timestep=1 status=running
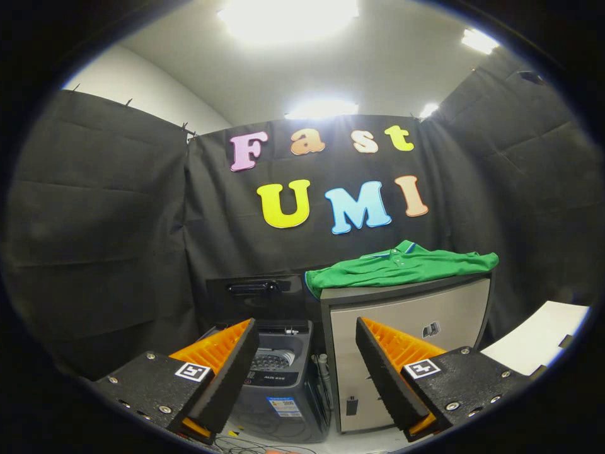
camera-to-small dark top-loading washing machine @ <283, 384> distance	366 mm
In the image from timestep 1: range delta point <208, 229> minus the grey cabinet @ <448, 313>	819 mm
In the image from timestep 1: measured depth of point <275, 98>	2141 mm
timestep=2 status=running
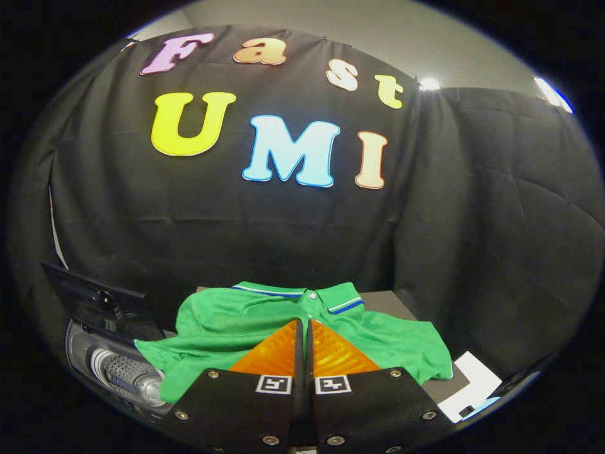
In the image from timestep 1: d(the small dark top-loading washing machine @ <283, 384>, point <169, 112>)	2150 mm
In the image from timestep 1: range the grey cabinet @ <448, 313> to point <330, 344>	262 mm
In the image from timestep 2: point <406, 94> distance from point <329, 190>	832 mm
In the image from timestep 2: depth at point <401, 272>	890 mm
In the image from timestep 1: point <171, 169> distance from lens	1121 mm
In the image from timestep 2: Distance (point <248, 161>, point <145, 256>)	611 mm
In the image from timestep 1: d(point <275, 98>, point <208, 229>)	2169 mm
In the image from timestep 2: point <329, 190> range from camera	841 mm
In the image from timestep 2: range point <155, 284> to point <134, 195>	439 mm
